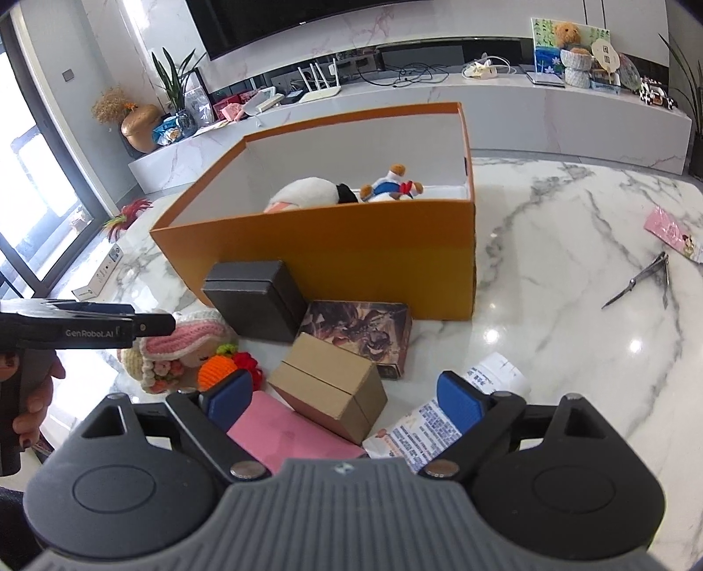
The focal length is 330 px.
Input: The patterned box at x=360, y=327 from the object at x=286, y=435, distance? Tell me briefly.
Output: My estimate is 0.099 m.
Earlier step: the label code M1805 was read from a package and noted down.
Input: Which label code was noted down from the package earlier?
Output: M1805
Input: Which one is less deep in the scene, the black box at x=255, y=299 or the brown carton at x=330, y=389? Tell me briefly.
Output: The brown carton is in front.
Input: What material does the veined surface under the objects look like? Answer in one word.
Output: Marble
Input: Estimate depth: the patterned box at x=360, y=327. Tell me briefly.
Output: 0.253 m, roughly.
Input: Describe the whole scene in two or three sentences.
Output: A large open box with soft toys inside stands on a pale, veined surface, with smaller boxes, a pink item, a white cylindrical container and crochet toys in front of it. The dark jaws of a gripper with blue pads are in the foreground, and a hand holds another dark gripper at the left. Behind, a long low cabinet holds plants, cables and assorted items beneath a wall-mounted screen.
